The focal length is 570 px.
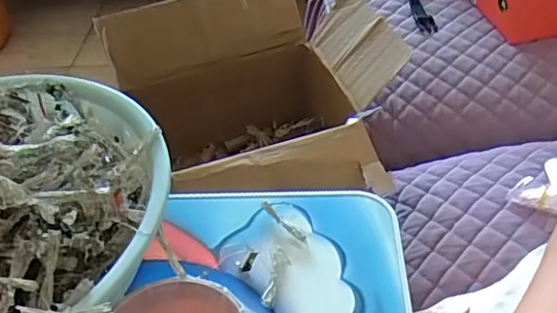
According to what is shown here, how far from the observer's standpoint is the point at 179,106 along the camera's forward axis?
2.620ft

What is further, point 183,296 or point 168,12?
point 168,12

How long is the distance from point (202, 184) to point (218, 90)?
0.22 metres

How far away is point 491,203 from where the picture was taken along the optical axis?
65.1cm

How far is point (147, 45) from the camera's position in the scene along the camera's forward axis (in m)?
0.73

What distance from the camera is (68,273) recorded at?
1.418 ft

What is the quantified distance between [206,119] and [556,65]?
19.65 inches

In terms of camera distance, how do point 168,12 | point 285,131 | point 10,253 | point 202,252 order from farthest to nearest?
point 285,131 > point 168,12 > point 202,252 > point 10,253

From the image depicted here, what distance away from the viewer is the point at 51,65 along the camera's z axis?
5.534ft

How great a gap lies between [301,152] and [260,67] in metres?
0.20

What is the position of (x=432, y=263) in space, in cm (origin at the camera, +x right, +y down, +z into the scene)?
(17.2, 11.9, 63.1)

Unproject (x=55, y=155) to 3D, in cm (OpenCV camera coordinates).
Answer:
(-18.8, -0.1, 48.2)

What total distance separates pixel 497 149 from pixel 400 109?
0.460 feet

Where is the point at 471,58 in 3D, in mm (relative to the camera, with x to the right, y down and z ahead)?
(275, -139, 808)

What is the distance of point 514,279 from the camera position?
0.51 meters

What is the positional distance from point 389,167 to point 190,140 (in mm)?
291

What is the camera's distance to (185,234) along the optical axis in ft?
1.84

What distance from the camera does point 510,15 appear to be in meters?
0.79

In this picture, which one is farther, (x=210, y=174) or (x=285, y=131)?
(x=285, y=131)

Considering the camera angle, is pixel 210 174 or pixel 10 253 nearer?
pixel 10 253

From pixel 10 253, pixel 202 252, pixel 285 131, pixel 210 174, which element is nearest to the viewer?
pixel 10 253

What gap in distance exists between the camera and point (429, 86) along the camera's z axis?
792 millimetres

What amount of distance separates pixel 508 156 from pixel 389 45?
214 mm
